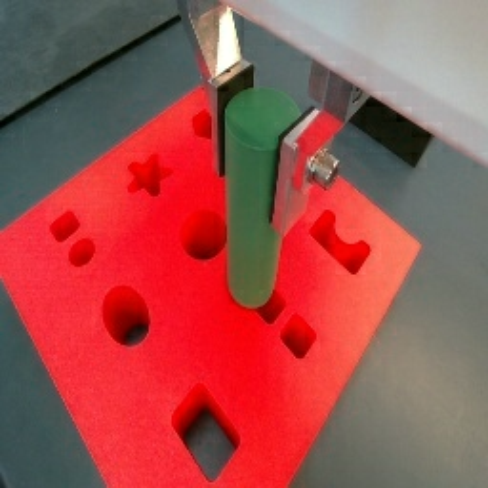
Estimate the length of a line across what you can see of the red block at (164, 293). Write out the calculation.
Actual span ≈ 23.6 cm
Opposite edges: (31, 211), (335, 400)
Apparent span = √((335 − 31)² + (400 − 211)²) = 358 px
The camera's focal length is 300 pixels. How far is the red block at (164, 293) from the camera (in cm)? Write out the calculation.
Distance = focal length × actual span / apparent span = 300 × 23.6 / 358 = 19.8 cm
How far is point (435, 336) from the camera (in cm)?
24.2
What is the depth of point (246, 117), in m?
0.122
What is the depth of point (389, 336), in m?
0.241
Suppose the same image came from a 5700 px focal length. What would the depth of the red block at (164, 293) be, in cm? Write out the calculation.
Distance = focal length × actual span / apparent span = 5700 × 23.6 / 358 = 375.8 cm
